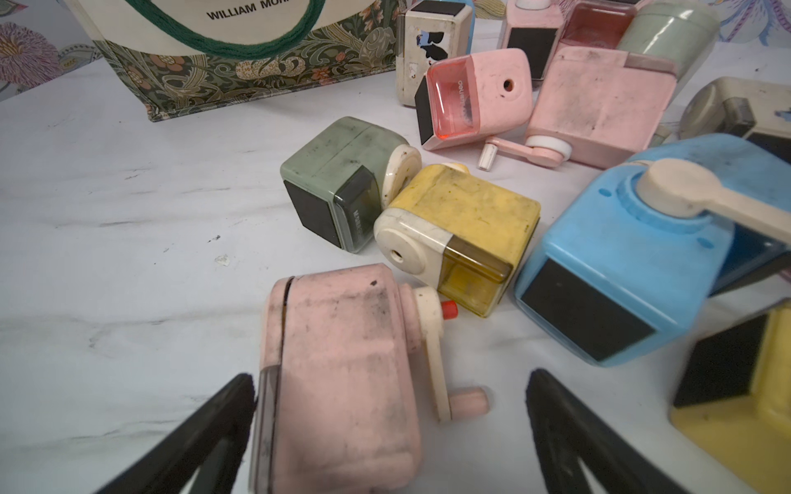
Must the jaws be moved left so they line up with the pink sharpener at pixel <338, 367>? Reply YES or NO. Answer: YES
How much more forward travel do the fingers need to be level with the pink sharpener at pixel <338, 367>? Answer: Estimated 0.011 m.
